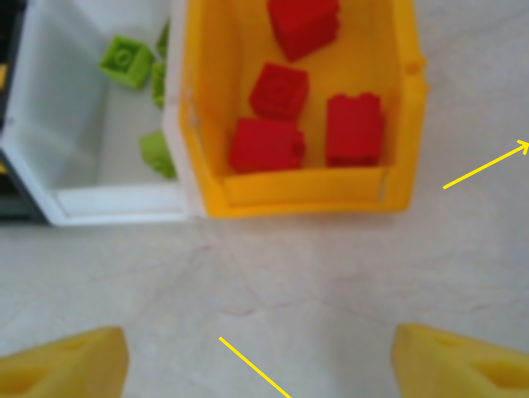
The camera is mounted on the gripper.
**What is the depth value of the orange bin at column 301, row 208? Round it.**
Approx. 21 centimetres.

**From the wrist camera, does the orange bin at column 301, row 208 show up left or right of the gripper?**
Right.

